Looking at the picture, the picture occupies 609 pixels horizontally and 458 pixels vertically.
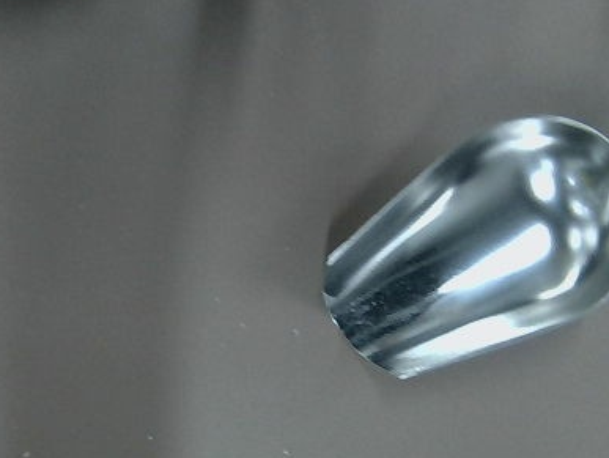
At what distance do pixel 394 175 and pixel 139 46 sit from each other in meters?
0.149

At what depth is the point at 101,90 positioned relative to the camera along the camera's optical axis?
0.380 metres

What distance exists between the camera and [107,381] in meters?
0.378

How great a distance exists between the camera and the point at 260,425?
382 mm

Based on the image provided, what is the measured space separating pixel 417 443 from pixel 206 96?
21.4 cm

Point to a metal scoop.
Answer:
(487, 249)

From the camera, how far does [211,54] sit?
1.261ft

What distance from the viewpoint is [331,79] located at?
38.7 centimetres

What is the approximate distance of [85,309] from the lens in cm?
37.8

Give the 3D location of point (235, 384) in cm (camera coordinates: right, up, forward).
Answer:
(-3.7, -8.3, 38.2)

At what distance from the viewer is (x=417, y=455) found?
385 millimetres

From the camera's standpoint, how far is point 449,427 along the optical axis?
0.386m

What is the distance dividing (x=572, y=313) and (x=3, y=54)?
0.315 m

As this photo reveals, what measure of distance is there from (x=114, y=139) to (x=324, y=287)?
5.29 inches

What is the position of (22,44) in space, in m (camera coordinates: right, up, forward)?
(-0.147, 0.096, 0.379)
